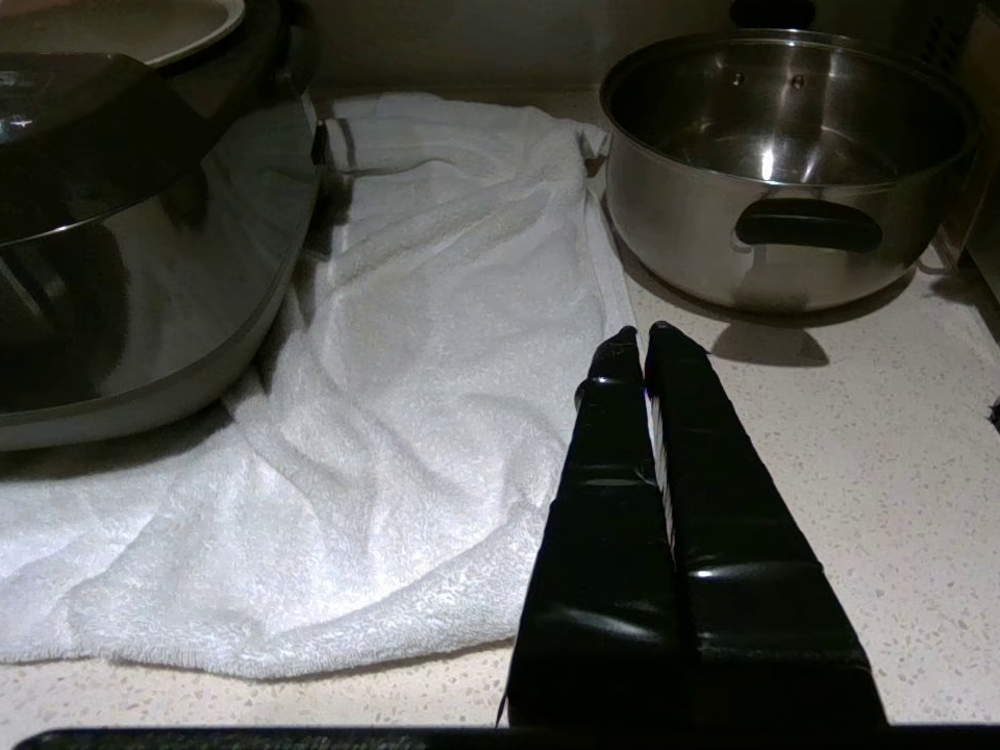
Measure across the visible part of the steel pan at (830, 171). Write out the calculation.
Physical span ≈ 20.9 cm
Endpoints: (606, 171), (955, 171)
Span in pixels = 955 - 606 = 349 px
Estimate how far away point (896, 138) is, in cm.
50.1
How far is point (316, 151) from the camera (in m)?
0.492
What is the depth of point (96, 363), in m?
0.300
